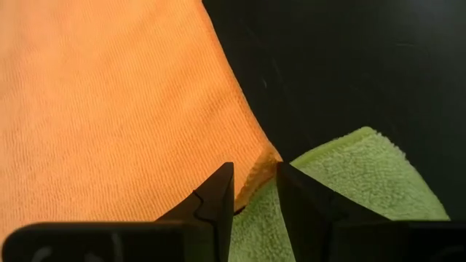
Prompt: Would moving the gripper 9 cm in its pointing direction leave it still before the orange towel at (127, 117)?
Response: No.

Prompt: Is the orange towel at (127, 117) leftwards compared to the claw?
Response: Yes.

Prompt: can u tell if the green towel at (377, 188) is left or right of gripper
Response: Right.

